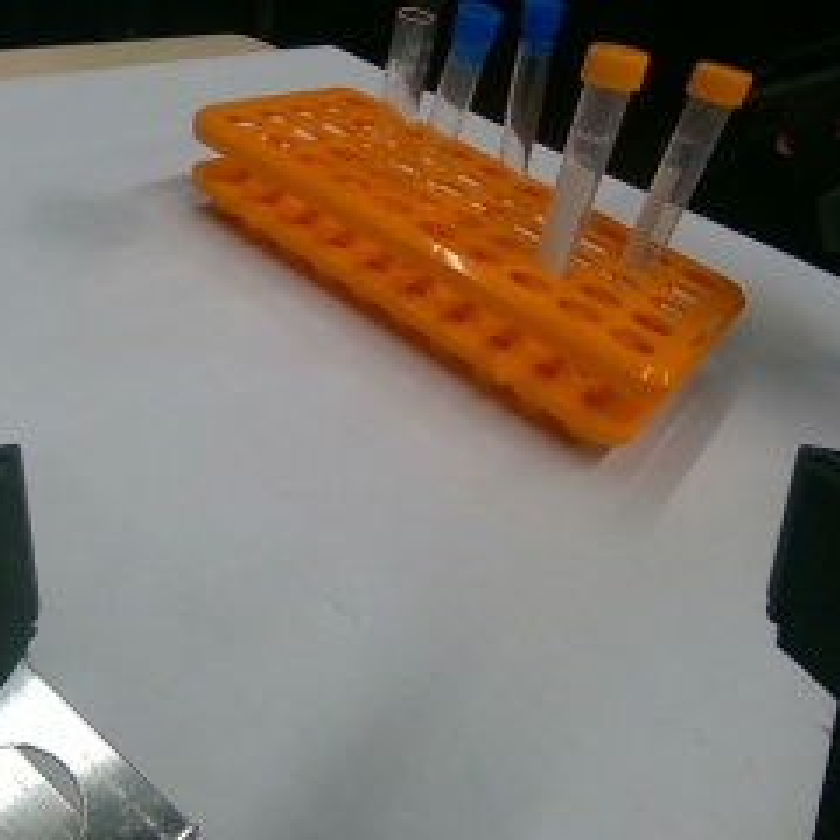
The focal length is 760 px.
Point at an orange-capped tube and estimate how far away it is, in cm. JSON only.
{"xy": [614, 71], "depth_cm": 25.9}
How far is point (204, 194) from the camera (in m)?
0.364
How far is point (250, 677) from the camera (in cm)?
19.4
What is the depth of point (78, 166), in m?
0.385
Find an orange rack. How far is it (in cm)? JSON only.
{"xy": [390, 208], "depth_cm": 32.7}
